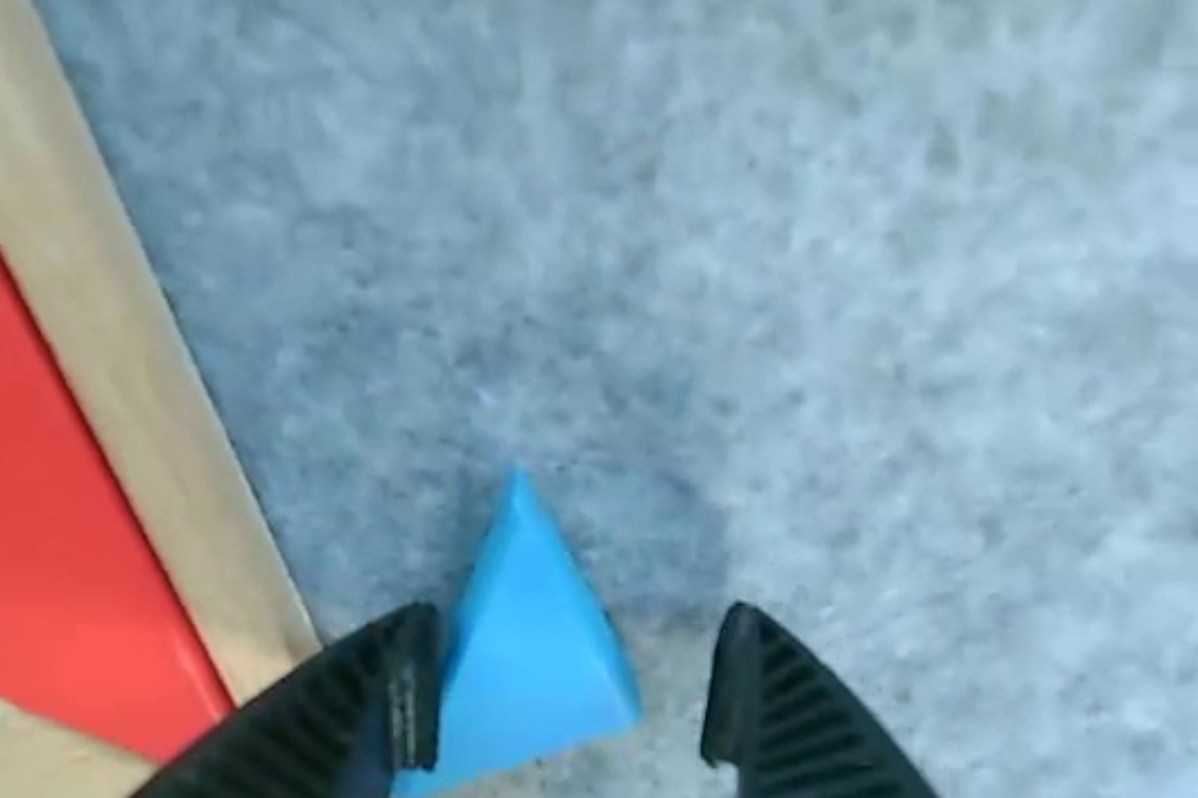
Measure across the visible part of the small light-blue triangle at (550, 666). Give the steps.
Real size ≈ 2.5 cm
Edges: (455, 633), (638, 697)
Size in pixels = √((638 - 455)² + (697 - 633)²) = 194 px
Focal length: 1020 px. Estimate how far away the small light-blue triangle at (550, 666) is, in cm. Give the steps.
Depth = focal length × real size / size in pixels = 1020 × 2.5 / 194 = 13.1 cm
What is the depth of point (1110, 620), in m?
0.127
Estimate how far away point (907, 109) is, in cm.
10.2
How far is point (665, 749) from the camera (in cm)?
13.9
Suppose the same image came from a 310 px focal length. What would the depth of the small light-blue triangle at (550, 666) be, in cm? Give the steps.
Depth = focal length × real size / size in pixels = 310 × 2.5 / 194 = 4.0 cm
